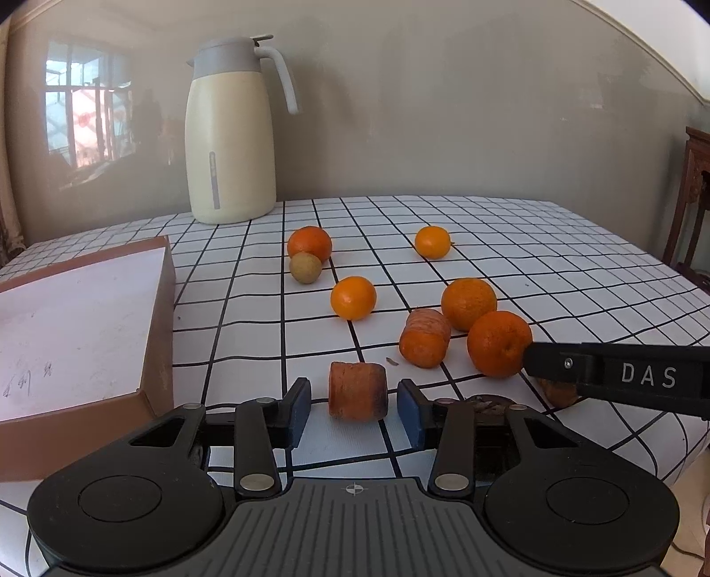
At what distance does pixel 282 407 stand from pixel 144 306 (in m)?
0.210

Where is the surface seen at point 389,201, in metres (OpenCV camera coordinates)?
(0.057, -0.174, 0.525)

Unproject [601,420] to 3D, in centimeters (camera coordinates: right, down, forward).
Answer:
(14.3, 6.6, 14.5)

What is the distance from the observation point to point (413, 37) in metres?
0.437

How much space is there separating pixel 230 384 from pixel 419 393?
0.113 m

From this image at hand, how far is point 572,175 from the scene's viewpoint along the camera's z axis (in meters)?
0.616

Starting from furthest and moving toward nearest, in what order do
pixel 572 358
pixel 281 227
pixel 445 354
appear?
pixel 281 227 → pixel 445 354 → pixel 572 358

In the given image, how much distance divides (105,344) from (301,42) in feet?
1.735

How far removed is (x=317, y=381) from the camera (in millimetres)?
184

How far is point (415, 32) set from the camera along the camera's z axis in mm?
432

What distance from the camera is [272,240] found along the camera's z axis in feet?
1.223

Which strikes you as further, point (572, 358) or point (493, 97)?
point (493, 97)

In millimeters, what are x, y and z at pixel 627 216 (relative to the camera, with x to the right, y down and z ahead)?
(797, -264, 700)

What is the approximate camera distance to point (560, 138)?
567 millimetres

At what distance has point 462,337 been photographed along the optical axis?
21.8cm

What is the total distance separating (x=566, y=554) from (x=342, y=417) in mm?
119

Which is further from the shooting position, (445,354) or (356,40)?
(356,40)

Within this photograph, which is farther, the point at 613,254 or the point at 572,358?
the point at 613,254

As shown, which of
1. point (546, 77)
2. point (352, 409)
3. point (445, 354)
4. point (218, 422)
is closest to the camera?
point (218, 422)

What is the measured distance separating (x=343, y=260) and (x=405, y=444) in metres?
0.214

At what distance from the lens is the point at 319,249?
0.295 metres

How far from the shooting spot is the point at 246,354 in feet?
0.662

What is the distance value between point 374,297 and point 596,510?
0.198 meters
